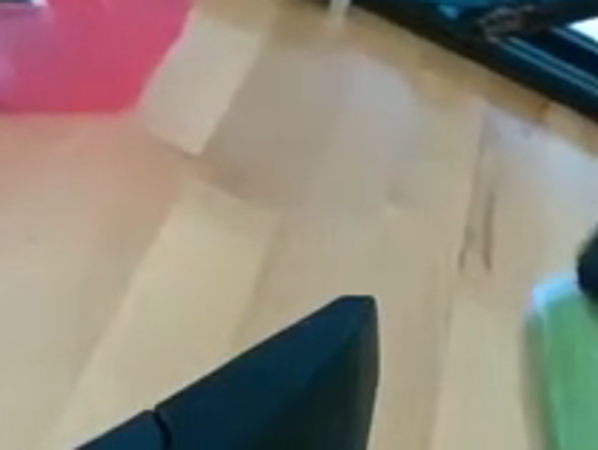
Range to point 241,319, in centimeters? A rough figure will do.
Roughly 42cm.
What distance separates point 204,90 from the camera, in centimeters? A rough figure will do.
Roughly 51cm.
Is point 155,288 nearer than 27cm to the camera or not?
Nope.
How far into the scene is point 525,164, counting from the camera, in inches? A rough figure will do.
Roughly 22in.
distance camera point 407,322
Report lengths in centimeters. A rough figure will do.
Roughly 44cm.
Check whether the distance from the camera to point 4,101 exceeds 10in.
Yep.
